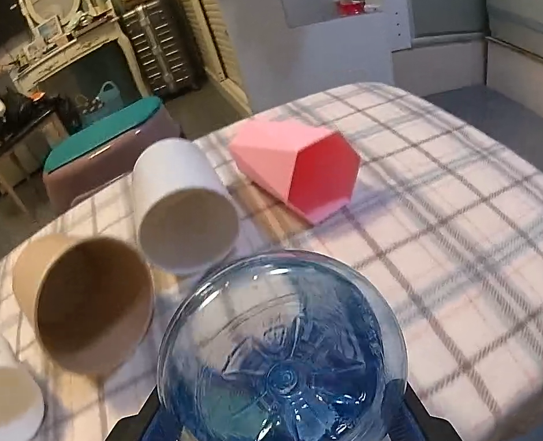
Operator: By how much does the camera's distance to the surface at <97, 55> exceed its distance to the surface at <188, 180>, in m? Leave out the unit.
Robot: 1.76
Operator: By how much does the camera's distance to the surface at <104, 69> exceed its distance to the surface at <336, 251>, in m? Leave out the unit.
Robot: 1.83
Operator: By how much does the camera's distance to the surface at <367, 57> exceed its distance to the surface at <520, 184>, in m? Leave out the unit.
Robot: 1.02
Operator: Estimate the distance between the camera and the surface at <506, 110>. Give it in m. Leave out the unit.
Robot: 1.30
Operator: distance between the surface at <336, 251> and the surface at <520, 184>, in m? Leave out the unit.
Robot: 0.17
